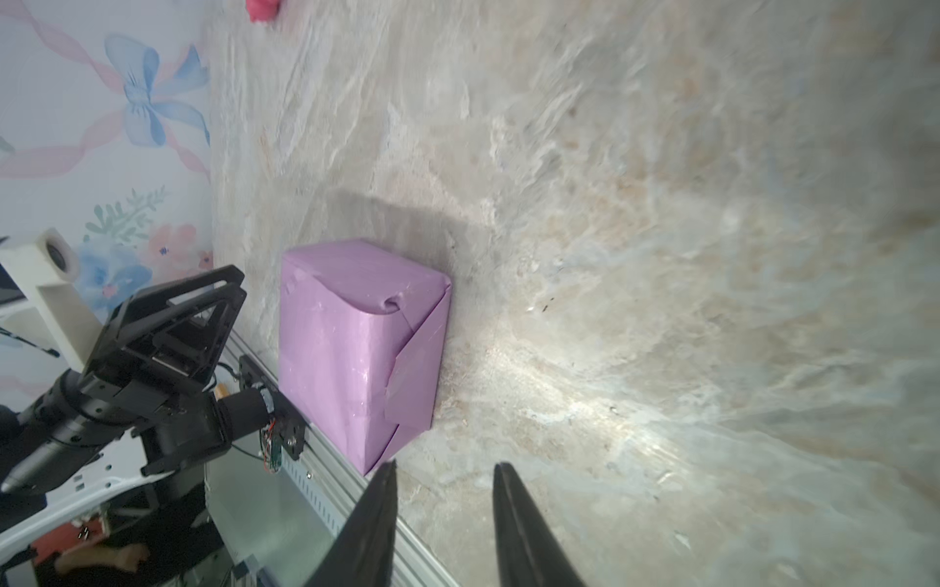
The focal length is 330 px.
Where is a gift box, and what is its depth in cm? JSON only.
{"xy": [364, 302], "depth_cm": 21.7}
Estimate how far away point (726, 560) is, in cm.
17.9
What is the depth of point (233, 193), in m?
0.51
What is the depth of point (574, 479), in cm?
22.8
